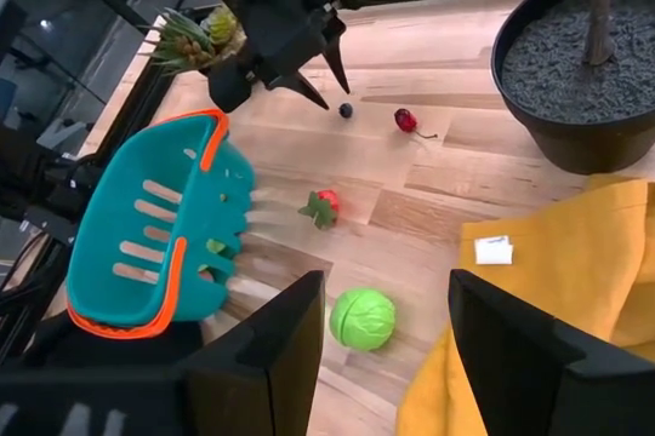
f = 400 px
Input: Compare the depth of the green ball and the red strawberry. Which is farther?
Output: red strawberry
Input: I'm about to grab the red strawberry. How wide is it? Measure in centimeters. Number only.
Output: 3
Input: distance from camera to the dark red cherry? Measure in centimeters. Number only.
Output: 38
